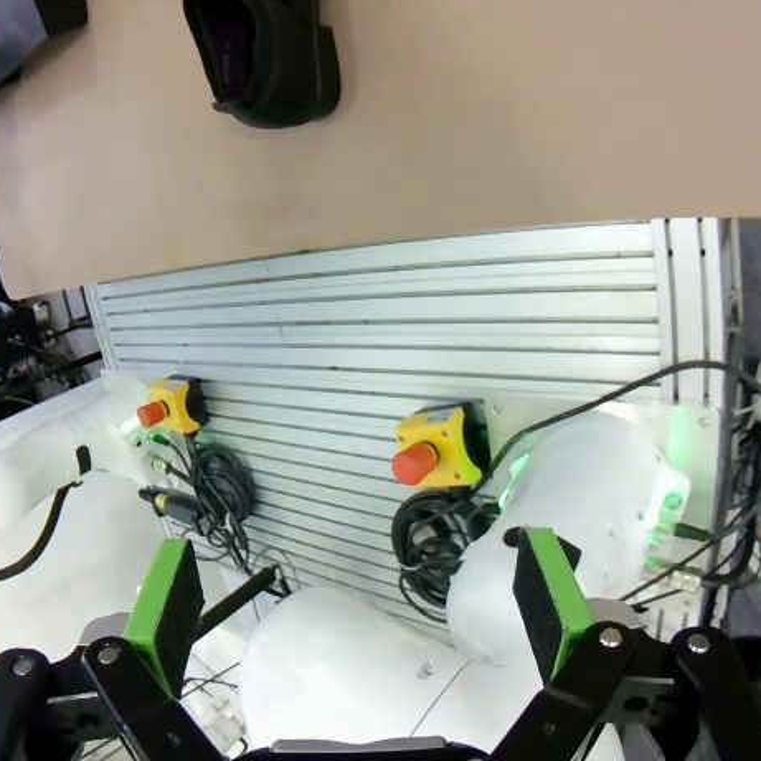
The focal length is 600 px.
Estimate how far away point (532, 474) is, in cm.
52.6
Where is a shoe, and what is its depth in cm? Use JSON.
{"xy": [269, 55], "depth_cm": 37.9}
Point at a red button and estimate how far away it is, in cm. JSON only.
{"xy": [416, 459], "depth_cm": 59.9}
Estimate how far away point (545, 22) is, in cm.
32.9
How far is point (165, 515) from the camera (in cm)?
114.9
